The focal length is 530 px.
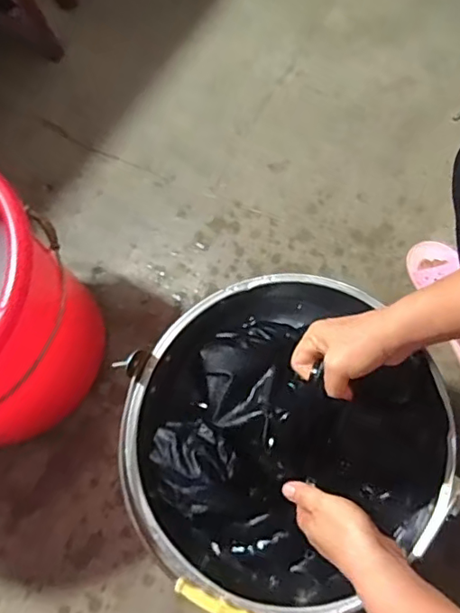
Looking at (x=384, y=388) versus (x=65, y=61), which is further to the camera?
(x=65, y=61)

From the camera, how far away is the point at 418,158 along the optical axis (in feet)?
3.003

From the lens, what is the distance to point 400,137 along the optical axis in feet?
3.071

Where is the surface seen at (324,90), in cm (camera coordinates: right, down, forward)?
(18.4, -42.4, 97.4)

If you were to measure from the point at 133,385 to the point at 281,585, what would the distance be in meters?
0.254

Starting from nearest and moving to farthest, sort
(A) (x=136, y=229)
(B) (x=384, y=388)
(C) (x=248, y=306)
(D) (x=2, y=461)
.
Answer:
1. (B) (x=384, y=388)
2. (C) (x=248, y=306)
3. (D) (x=2, y=461)
4. (A) (x=136, y=229)

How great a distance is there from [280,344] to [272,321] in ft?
0.150

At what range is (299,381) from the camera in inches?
20.46

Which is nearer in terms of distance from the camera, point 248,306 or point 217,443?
point 217,443

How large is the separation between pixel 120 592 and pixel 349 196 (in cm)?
69.3

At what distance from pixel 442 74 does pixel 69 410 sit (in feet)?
2.974

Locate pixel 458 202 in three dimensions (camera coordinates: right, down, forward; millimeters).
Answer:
(225, -103, 482)

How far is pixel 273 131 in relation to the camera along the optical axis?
980mm

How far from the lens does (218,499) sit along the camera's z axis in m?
0.571

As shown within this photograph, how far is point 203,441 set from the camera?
58.5cm

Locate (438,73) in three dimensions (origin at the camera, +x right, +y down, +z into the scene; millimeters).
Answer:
(418, -471, 961)

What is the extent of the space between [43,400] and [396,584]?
617 mm

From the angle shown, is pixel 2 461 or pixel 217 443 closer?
pixel 217 443

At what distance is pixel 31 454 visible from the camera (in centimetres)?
87.9

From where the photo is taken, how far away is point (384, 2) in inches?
40.24

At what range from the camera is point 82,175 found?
1.013 metres

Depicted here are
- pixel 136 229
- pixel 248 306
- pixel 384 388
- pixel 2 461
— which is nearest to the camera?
pixel 384 388

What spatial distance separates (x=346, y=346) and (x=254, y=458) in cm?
21.1
